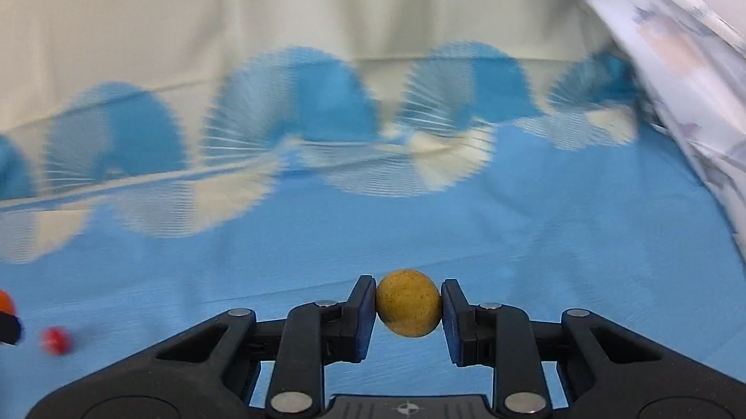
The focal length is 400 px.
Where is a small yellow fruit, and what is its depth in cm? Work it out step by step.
Location: (406, 294)
Endpoints: (408, 269), (408, 337)
Size in the image = 337 - 269 = 68 px
Real size ≈ 2.2 cm
Depth = focal length · real size / size in the image = 400 · 2.2 / 68 = 12.9 cm
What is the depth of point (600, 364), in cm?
6.6
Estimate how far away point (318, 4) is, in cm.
49.4
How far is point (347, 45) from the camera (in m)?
0.515
